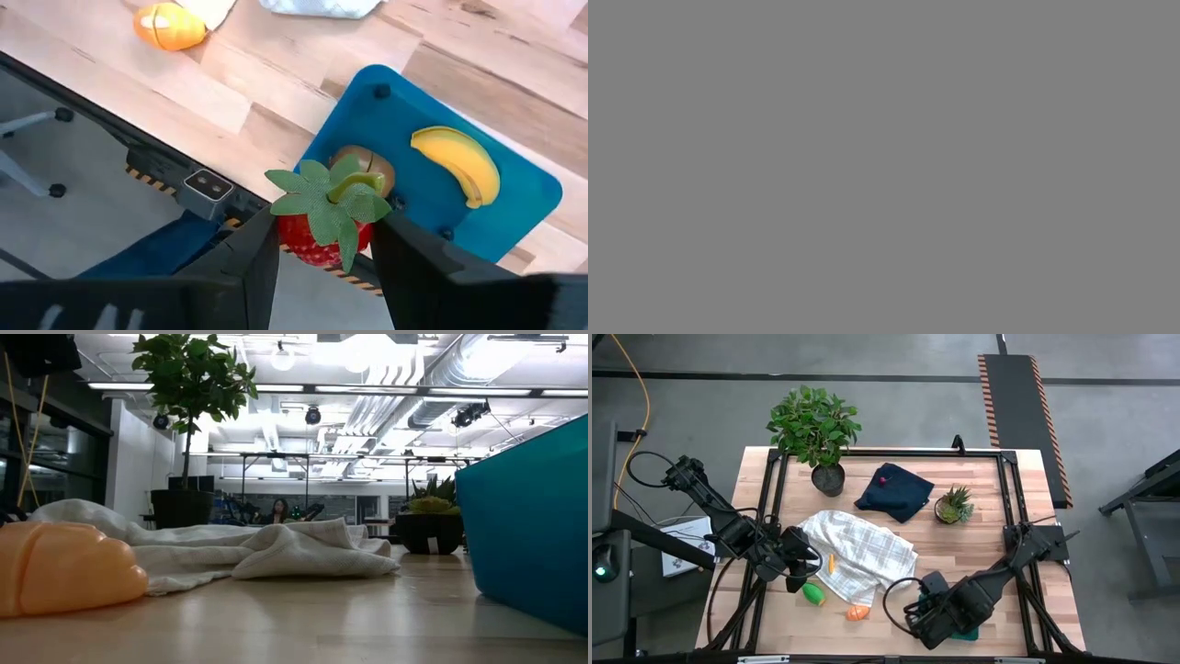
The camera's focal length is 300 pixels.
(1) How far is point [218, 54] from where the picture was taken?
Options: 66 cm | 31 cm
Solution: 31 cm
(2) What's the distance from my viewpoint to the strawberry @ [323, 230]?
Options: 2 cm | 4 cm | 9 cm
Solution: 9 cm
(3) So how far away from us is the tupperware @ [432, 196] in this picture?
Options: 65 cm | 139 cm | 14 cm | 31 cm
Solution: 31 cm
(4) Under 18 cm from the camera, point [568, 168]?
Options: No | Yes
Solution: No
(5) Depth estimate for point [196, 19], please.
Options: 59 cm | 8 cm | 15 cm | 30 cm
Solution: 30 cm
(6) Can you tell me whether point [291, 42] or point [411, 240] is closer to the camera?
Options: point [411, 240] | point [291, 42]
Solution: point [411, 240]
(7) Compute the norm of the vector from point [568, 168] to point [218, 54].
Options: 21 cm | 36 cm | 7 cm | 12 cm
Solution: 36 cm
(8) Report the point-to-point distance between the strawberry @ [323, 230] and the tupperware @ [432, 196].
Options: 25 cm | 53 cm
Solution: 25 cm
